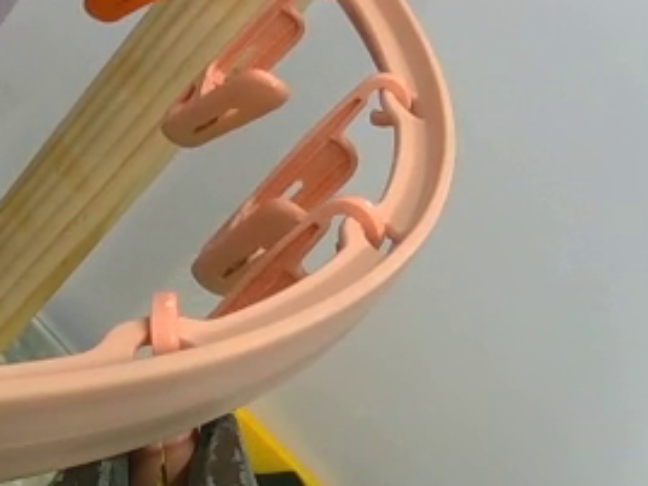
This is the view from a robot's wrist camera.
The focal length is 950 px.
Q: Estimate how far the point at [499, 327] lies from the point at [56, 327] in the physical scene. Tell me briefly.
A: Around 38.5 cm.
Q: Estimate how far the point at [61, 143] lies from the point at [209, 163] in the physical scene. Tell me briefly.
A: Around 33.8 cm.
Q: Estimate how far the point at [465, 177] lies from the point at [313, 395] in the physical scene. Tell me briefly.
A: Around 22.6 cm.
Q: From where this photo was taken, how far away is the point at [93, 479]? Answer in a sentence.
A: It's roughly 10.5 cm from the lens.
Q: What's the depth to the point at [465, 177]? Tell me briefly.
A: Around 72.6 cm.
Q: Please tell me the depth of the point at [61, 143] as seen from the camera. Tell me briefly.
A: Roughly 43.5 cm.
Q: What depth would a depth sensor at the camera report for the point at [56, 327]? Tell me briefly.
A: About 83.5 cm.
